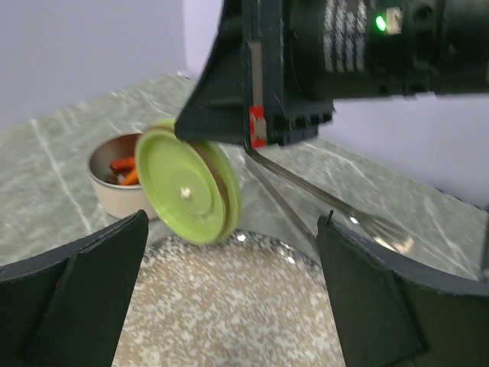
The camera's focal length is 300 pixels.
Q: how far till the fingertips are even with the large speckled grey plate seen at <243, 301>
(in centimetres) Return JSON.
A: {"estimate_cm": 2.1}
